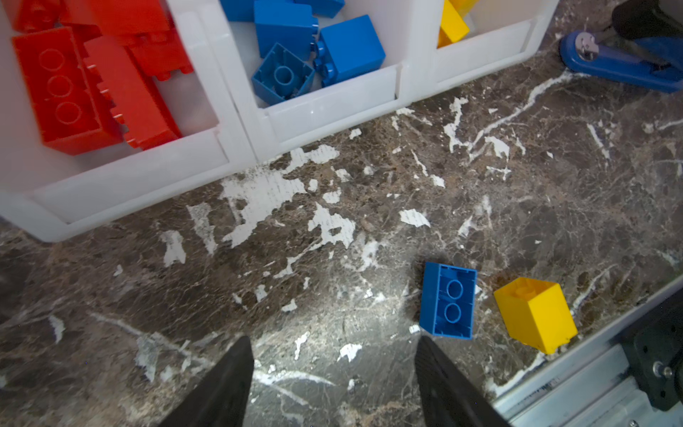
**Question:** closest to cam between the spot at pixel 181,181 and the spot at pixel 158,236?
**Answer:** spot at pixel 181,181

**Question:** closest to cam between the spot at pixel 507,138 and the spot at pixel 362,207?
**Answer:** spot at pixel 362,207

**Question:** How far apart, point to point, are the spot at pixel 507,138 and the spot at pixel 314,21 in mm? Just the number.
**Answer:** 194

